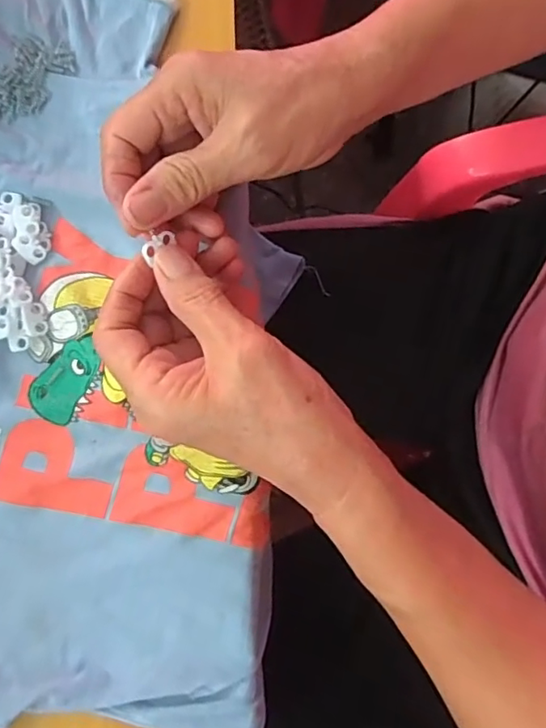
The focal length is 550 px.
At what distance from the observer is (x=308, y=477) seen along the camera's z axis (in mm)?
232

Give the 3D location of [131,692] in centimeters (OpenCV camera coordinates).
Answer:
(-7.1, 15.9, 27.4)

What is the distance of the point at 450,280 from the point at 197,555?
34.0cm

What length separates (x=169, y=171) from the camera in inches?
9.05

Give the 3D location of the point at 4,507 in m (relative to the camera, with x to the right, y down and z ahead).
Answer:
(-0.142, 0.075, 0.279)

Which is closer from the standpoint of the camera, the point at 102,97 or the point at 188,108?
the point at 188,108

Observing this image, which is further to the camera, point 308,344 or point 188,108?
point 308,344

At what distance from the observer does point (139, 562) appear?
0.282 meters

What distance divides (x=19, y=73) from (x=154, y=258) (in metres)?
0.161

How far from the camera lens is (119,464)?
0.282m

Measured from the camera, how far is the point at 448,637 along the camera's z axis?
246 millimetres

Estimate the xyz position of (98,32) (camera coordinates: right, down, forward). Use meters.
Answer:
(-0.104, -0.198, 0.300)

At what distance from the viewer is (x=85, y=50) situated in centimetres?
29.8

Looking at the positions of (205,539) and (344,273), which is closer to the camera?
(205,539)

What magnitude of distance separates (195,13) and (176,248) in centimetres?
17.1

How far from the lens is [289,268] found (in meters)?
0.434

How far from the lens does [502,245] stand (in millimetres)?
487

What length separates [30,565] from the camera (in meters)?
0.279

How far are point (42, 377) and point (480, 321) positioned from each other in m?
0.377

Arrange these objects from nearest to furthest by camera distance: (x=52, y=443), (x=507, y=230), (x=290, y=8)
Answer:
(x=52, y=443)
(x=507, y=230)
(x=290, y=8)

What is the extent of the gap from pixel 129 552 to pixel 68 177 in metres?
0.207

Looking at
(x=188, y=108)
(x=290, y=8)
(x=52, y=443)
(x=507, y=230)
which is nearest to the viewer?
(x=188, y=108)
